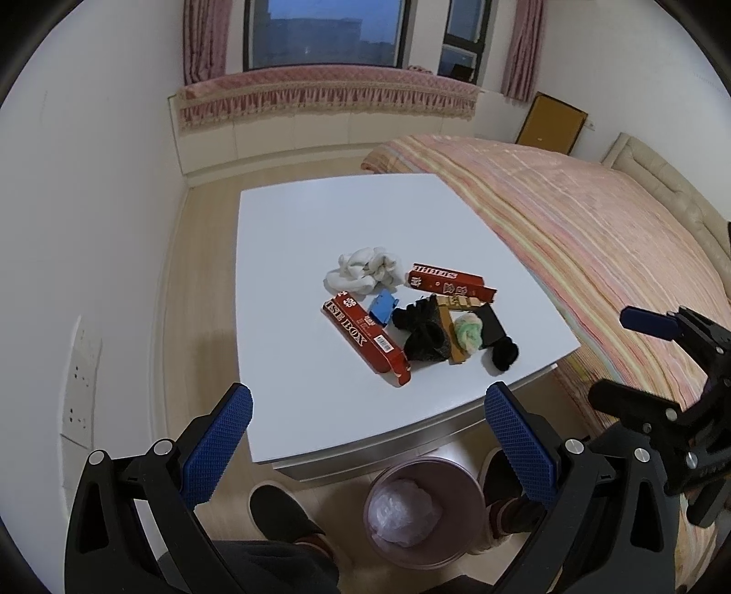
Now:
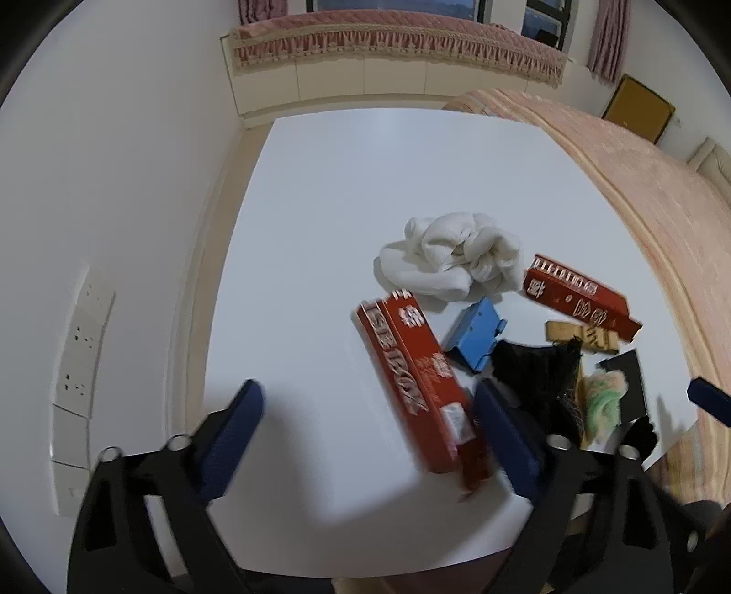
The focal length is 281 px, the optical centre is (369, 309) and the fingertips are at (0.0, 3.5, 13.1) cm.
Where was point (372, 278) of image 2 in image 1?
[323, 288]
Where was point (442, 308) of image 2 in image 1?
[363, 298]
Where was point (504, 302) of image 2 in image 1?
[398, 291]
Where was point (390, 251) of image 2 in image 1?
[332, 273]
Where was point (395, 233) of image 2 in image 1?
[333, 264]
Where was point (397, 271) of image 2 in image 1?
[336, 282]
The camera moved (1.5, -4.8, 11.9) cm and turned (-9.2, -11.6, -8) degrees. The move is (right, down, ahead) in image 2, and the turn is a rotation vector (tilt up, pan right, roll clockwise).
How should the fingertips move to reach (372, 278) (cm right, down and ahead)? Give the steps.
Match in image 1: (323, 288)
Lens distortion: small
Without the rotation = (323, 288) rotated by (9.2, 11.6, 8) degrees = (386, 240)
Parallax in y = 240 − 278 = -38 px
Pixels from centre = 240 − 309 = -69 px
Depth = (focal length × move down − pixels from centre × move ahead) / parallax = (281 × (-4.8) − (-69) × 11.9) / (-38) = (-1348.8 − (-821.1)) / (-38) = -527.7 / (-38) = 13.9 cm
Right of the camera = (x − centre x) × depth / focal length = (372 − 369) × 13.9 / 281 = 0.1 cm
Down from the camera = (y − centre y) × depth / focal length = (278 − 309) × 13.9 / 281 = -1.5 cm
Offset = (right, down, depth) − fingertips = (0.1, -1.5, 13.9) − (0.0, 3.5, 13.1) = (0.1, -5.0, 0.8) cm
Between the fingers? no
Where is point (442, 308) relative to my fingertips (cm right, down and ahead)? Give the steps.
Match in image 1: (363, 298)
Lens distortion: small
Without the rotation = (363, 298) rotated by (9.2, 11.6, 8) degrees = (426, 255)
Parallax in y = 255 − 308 = -53 px
Pixels from centre = 255 − 309 = -54 px
Depth = (focal length × move down − pixels from centre × move ahead) / parallax = (281 × (-4.8) − (-54) × 11.9) / (-53) = (-1348.8 − (-642.6)) / (-53) = -706.2 / (-53) = 13.3 cm
Right of the camera ≈ 3.6 cm
Down from the camera ≈ 0.0 cm
Offset = (right, down, depth) − fingertips = (3.6, 0.0, 13.3) − (0.0, 3.5, 13.1) = (3.6, -3.5, 0.2) cm
Between the fingers? no
